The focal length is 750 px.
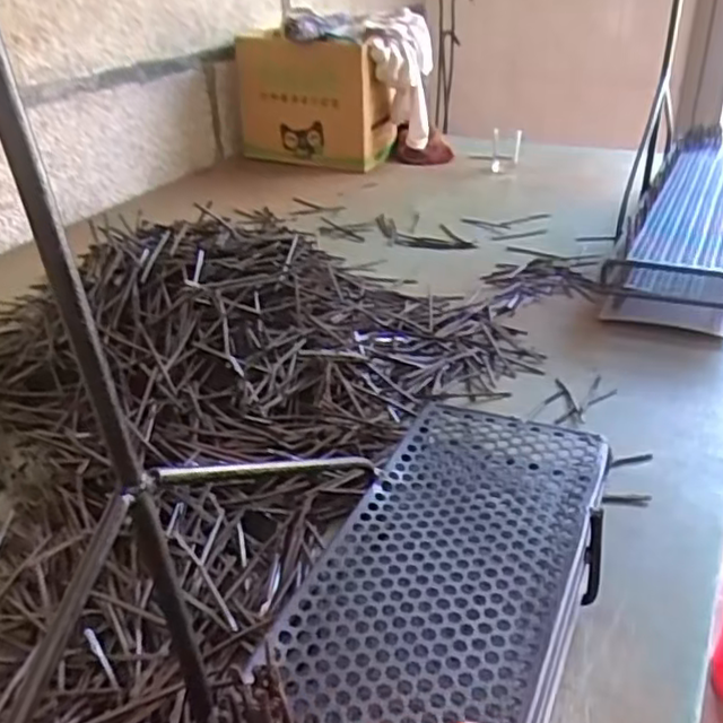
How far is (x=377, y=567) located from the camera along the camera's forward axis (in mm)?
449

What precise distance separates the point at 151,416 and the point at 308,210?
2.450 ft

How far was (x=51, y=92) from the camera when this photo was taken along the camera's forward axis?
1252mm

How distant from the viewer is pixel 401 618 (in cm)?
41.6

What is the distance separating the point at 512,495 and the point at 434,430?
0.092 meters

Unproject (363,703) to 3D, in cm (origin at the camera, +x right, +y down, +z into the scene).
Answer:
(0.1, 17.0, 37.1)

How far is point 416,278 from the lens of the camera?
3.468 feet

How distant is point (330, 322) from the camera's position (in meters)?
0.818

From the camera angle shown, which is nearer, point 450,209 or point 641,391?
point 641,391

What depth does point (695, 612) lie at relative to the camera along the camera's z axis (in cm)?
51.7

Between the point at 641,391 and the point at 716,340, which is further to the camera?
the point at 716,340

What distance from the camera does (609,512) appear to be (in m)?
0.612

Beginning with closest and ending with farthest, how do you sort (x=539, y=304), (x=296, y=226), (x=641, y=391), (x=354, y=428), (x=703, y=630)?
(x=703, y=630)
(x=354, y=428)
(x=641, y=391)
(x=539, y=304)
(x=296, y=226)

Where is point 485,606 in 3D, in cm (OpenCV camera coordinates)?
(7.0, 13.9, 42.4)

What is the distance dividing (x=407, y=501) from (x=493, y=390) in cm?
30.5

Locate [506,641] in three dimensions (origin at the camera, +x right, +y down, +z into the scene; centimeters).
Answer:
(7.8, 15.1, 40.3)

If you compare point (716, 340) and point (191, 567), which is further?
point (716, 340)

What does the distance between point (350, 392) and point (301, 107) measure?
1.015m

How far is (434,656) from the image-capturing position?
15.50 inches

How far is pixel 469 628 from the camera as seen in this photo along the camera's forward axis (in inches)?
16.16

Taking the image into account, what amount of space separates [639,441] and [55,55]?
43.49 inches

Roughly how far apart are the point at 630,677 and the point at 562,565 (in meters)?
0.099

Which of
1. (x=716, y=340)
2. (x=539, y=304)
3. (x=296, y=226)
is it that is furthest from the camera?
(x=296, y=226)
